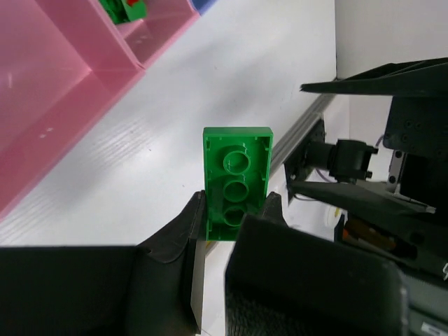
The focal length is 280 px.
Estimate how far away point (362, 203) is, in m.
0.170
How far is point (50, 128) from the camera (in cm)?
19.8
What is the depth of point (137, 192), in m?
0.310
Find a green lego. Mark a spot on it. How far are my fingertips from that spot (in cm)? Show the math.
Where the fingertips would meet: pixel (212, 201), depth ≈ 14.9 cm
Green lego: pixel (236, 152), depth ≈ 12.5 cm
Ahead = object depth - fingertip depth = 12.5 - 14.9 = -2.4 cm
Right of the fingertips ≈ 1.2 cm
Down from the fingertips ≈ -2.5 cm
Distance = sqrt(ahead^2 + right^2 + down^2) = sqrt((-2.4)^2 + 1.2^2 + (-2.5)^2) = 3.7 cm
